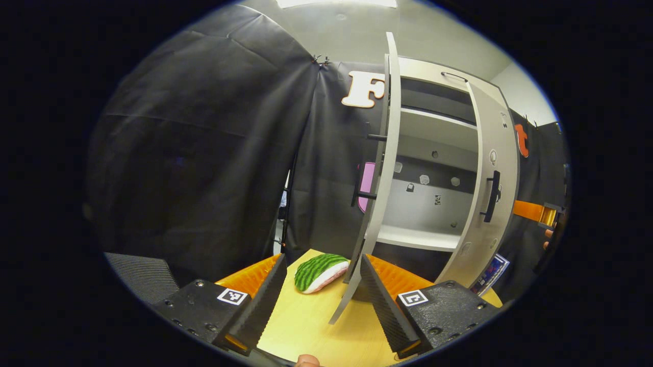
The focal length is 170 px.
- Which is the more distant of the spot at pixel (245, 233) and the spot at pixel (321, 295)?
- The spot at pixel (245, 233), it's more distant.
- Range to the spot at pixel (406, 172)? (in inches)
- Roughly 25.1 inches from the viewpoint.
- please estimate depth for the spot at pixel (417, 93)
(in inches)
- Roughly 18.6 inches from the viewpoint.
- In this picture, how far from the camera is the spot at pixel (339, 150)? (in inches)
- Estimated at 31.4 inches.
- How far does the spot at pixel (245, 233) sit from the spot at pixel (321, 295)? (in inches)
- Close to 15.7 inches.
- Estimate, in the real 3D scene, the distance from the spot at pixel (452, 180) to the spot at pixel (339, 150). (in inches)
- That's roughly 22.5 inches.
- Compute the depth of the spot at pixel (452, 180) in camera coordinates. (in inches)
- It's roughly 22.3 inches from the lens.
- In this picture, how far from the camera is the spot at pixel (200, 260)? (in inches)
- Somewhere near 14.4 inches.
